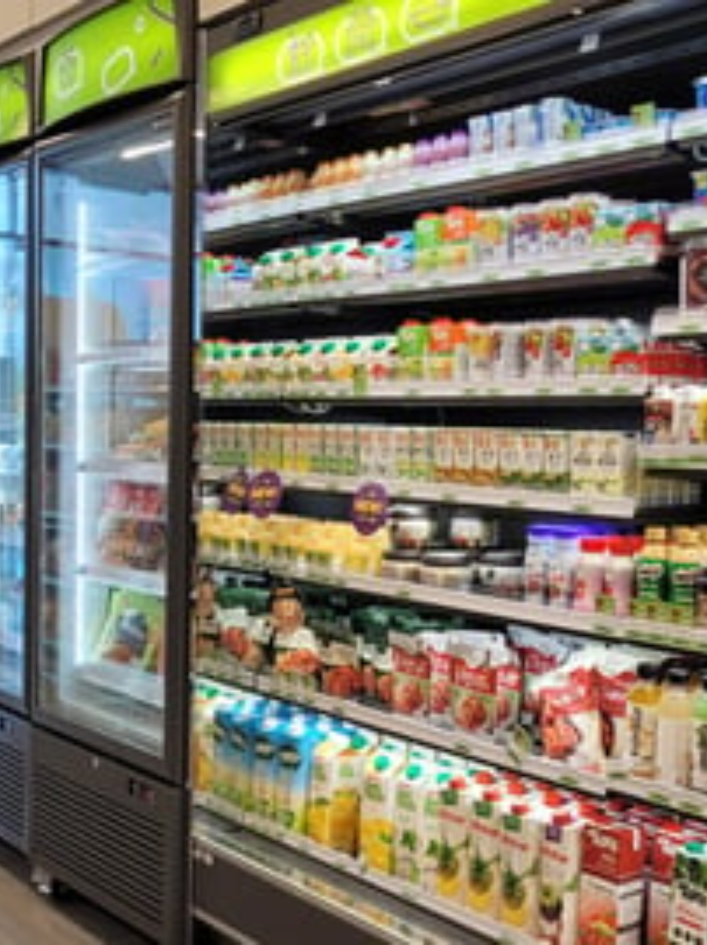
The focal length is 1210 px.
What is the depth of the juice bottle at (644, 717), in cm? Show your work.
Edge pixels: (649, 662), (639, 773)
Real size: about 22.0 cm
Size in the image = sqrt((649 - 639)^2 + (773 - 662)^2) = 111 px
Distance from the camera = focal length * real size / size in the image = 1210 * 22.0 / 111 = 239.8 cm
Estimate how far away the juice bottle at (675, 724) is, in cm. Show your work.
Edge pixels: (678, 664), (670, 784)
Real size: about 22.8 cm
Size in the image = sqrt((678 - 670)^2 + (784 - 664)^2) = 120 px
Distance from the camera = focal length * real size / size in the image = 1210 * 22.8 / 120 = 229.9 cm
